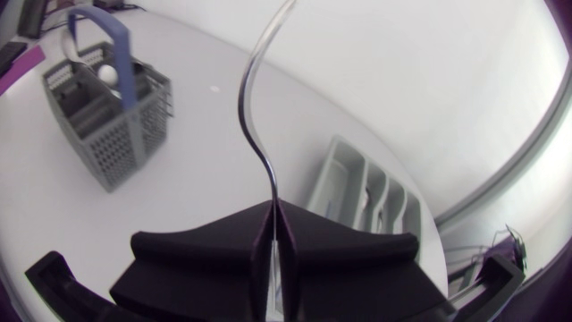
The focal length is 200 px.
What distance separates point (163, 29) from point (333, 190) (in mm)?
763

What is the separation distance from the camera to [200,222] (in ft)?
0.839

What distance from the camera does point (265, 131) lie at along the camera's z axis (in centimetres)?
42.3

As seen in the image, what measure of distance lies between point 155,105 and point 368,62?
0.565 metres

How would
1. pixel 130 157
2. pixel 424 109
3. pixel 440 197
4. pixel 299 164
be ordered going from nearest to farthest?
pixel 130 157
pixel 299 164
pixel 424 109
pixel 440 197

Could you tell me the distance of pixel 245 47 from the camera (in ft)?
2.104

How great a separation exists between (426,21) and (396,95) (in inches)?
10.50

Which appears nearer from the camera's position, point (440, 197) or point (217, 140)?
point (217, 140)

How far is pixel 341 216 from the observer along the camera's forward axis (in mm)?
340

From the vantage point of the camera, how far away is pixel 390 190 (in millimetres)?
420

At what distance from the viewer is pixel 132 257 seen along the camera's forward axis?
18.3cm

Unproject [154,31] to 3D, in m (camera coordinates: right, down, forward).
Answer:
(-0.440, -0.424, 0.533)

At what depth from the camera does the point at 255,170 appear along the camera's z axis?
1.152 ft

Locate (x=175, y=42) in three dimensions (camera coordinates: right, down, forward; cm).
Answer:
(-32.9, -34.9, 52.8)

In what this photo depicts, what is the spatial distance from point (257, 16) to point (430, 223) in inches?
33.65

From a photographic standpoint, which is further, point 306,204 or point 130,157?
point 306,204

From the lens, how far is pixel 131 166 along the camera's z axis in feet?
0.779
